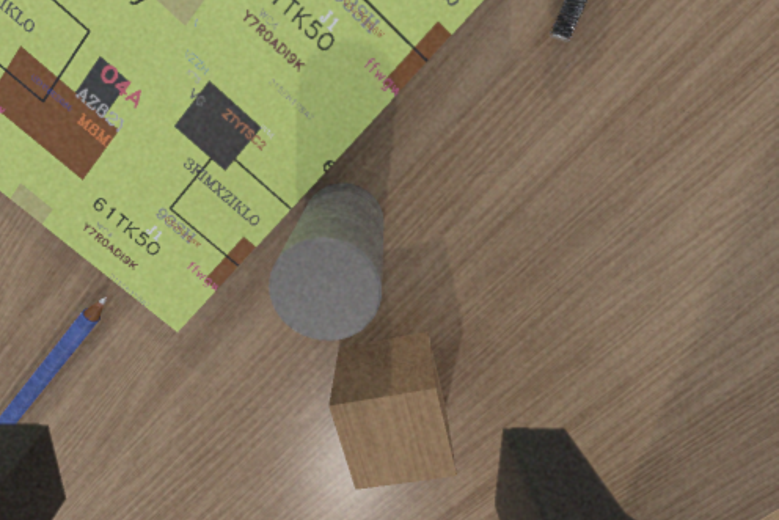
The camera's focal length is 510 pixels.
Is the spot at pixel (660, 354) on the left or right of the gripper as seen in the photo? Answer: right
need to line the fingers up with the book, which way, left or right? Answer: left
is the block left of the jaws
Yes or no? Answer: no
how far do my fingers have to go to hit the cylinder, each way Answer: right: 0.8 centimeters, up: 1.1 centimeters, forward: 6.6 centimeters
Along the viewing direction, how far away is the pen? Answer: ~24.7 centimeters
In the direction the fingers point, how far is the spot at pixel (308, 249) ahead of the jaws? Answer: ~6.6 centimeters
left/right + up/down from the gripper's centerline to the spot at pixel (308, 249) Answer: right: 0.1 centimeters, up: 1.6 centimeters
